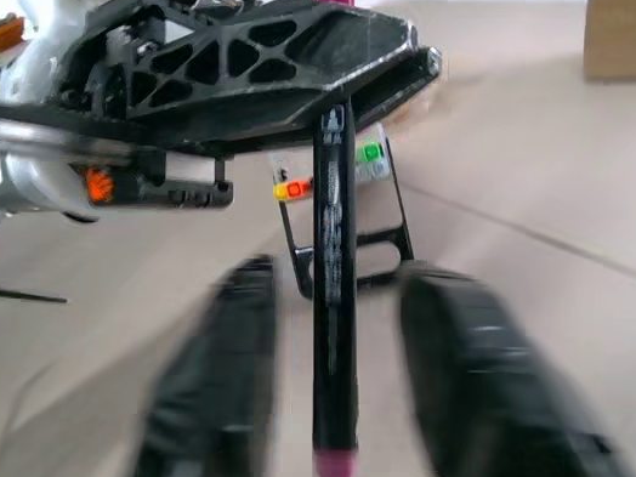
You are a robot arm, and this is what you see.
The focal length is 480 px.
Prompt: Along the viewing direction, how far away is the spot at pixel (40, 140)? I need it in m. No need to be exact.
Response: 0.11

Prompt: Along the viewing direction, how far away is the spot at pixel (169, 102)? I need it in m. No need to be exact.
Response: 0.12

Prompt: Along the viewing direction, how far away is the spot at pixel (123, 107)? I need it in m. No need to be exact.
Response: 0.13

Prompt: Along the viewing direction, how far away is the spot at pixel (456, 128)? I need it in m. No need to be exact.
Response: 0.42

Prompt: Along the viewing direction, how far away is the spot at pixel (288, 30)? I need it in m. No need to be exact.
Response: 0.10

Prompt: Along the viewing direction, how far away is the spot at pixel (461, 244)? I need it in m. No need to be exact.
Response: 0.32

